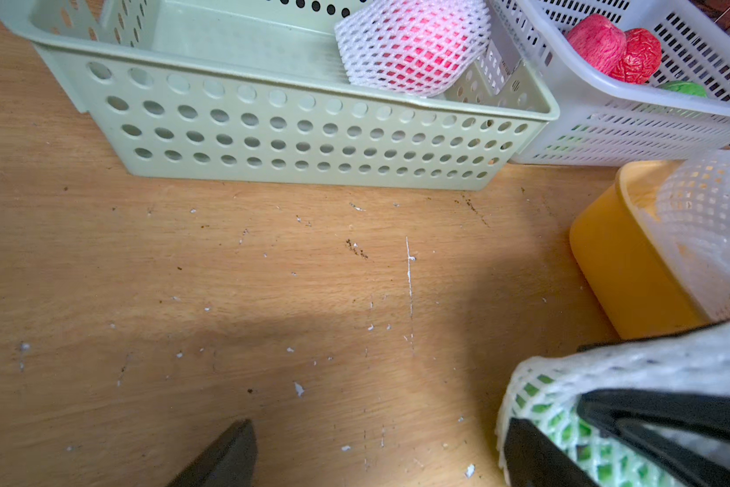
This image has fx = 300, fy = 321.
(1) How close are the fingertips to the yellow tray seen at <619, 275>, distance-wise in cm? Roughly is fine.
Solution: 23
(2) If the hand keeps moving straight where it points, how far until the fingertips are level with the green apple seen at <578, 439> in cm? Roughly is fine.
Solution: 3
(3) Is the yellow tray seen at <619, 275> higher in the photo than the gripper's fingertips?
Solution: yes
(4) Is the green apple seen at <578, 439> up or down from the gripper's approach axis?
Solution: down
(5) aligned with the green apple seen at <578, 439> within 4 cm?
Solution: no
